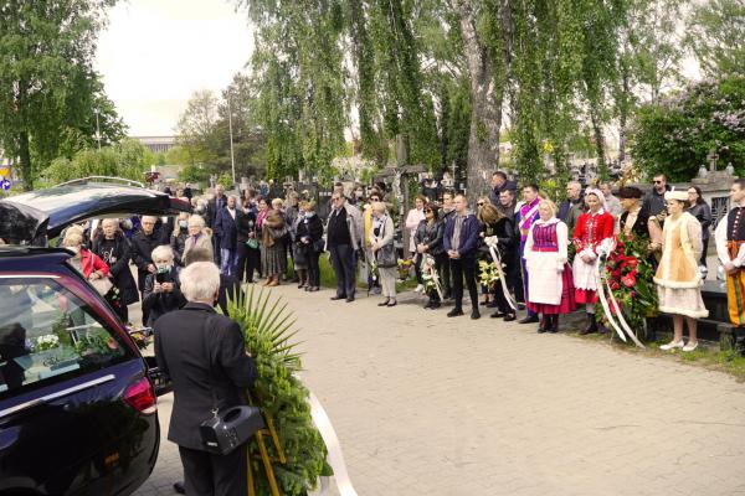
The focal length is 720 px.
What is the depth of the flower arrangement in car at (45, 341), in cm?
399.0
